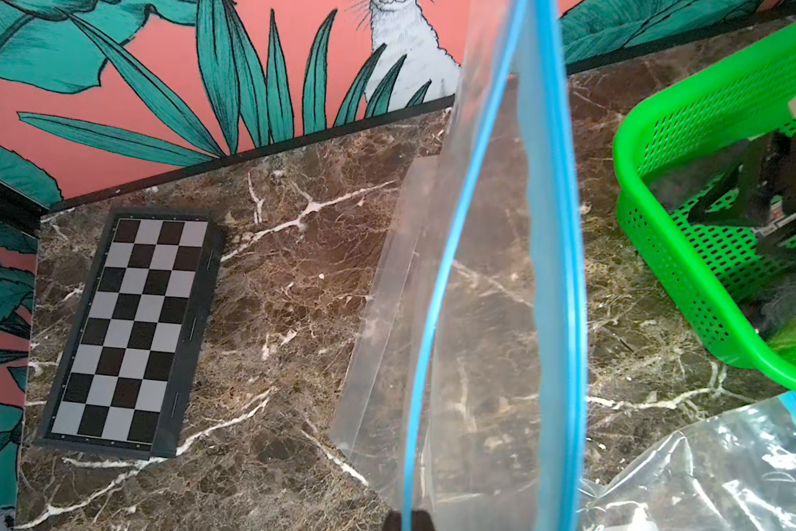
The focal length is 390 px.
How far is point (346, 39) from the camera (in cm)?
42.8
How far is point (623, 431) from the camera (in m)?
0.358
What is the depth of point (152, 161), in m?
0.509
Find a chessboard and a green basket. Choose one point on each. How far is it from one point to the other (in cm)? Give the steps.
Chessboard: pixel (115, 408), depth: about 37.9 cm
Green basket: pixel (729, 103), depth: about 36.1 cm
Offset in the image plane: about 65.1 cm
Depth offset = 37.9 - 36.1 = 1.8 cm
Straight-line distance = sqrt(offset in the image plane^2 + depth offset^2) = sqrt(65.1^2 + 1.8^2) = 65.1 cm
